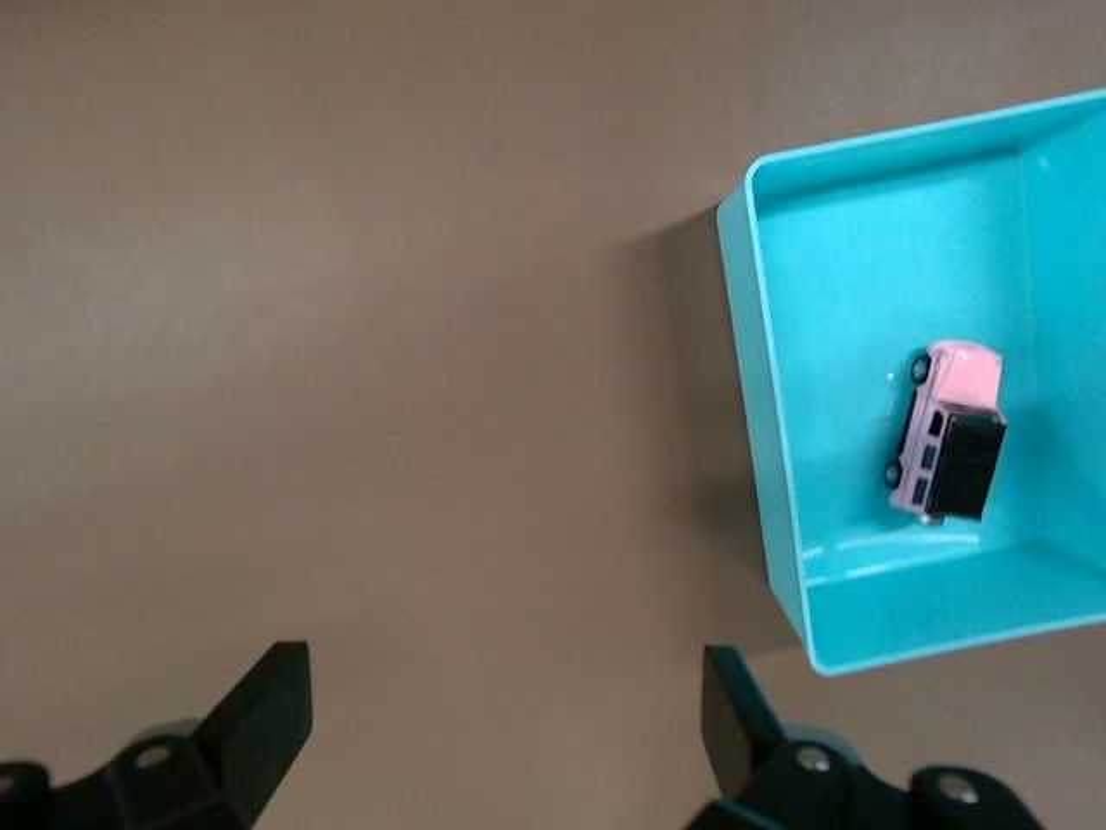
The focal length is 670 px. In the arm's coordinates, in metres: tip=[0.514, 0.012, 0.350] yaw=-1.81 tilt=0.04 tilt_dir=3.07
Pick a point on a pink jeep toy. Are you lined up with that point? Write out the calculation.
Pink jeep toy: pixel (939, 476)
Spot straight below the gripper: (535, 429)
Error right in the image ≈ 0.273 m
Error up in the image ≈ -0.029 m
Image right, in the arm's axes = (cos(yaw), sin(yaw)) = (cos(-1.81), sin(-1.81)) = (-0.237, -0.972)
Image up, in the arm's axes = (-sin(yaw), cos(yaw)) = (0.972, -0.237)
Move = error right × image right + error up × image up = 0.273 × (-0.237, -0.972) + (-0.029) × (0.972, -0.237) = (-0.093, -0.258) m
Goal = tip + move = (0.514, 0.012) + (-0.093, -0.258) = (0.421, -0.246) m
Length of the move = √((-0.093)² + (-0.258)²) = 0.274 m
Lined up (within 0.02 m)? 0.274 ≥ 0.02, so no
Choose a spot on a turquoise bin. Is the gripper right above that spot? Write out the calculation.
Turquoise bin: pixel (882, 246)
Spot straight below the gripper: (535, 429)
Error right in the image ≈ 0.247 m
Error up in the image ≈ 0.127 m
Image right, in the arm's axes = (cos(yaw), sin(yaw)) = (cos(-1.81), sin(-1.81)) = (-0.237, -0.972)
Image up, in the arm's axes = (-sin(yaw), cos(yaw)) = (0.972, -0.237)
Move = error right × image right + error up × image up = 0.247 × (-0.237, -0.972) + 0.127 × (0.972, -0.237) = (0.065, -0.270) m
Goal = tip + move = (0.514, 0.012) + (0.065, -0.270) = (0.579, -0.258) m
Length of the move = √(0.065² + (-0.270)²) = 0.278 m
Lined up (within 0.02 m)? 0.278 ≥ 0.02, so no
